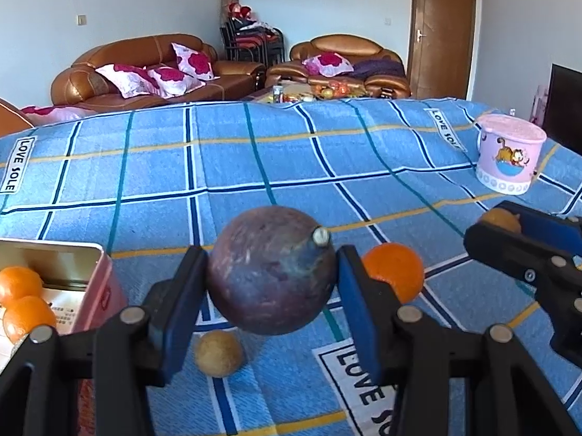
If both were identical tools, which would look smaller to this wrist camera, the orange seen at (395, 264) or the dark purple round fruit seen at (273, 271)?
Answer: the orange
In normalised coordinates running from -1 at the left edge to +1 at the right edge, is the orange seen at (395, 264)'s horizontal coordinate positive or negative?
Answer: positive
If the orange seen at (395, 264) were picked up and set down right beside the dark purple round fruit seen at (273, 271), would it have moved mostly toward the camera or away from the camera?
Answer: toward the camera
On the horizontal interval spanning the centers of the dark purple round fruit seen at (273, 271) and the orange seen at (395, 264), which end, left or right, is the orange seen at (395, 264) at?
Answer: right
